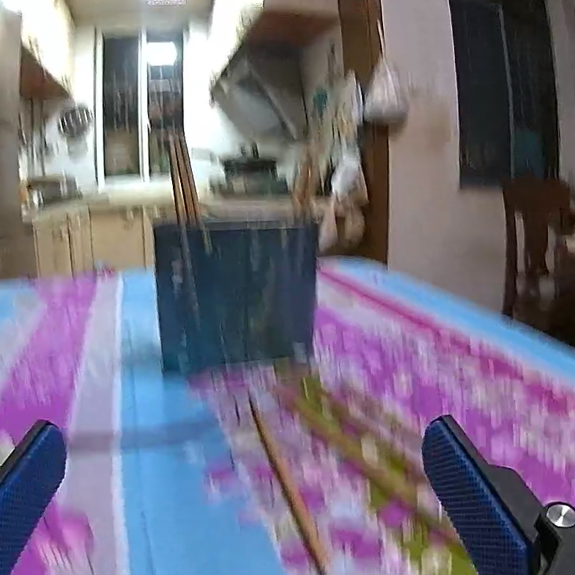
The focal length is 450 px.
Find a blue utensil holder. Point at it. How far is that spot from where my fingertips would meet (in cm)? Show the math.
Where the fingertips would meet: at (240, 407), depth ≈ 13.1 cm
Blue utensil holder: at (236, 284), depth ≈ 38.2 cm
Forward = object depth - fingertip depth = 38.2 - 13.1 = 25.1 cm
Right of the fingertips ≈ -0.3 cm
Down from the fingertips ≈ -3.9 cm
Total distance = √(forward² + right² + down²) = √(25.1² + (-0.3)² + (-3.9)²) = 25.4 cm
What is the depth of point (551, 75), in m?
1.81
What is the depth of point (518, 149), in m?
1.85
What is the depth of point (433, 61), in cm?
156.0
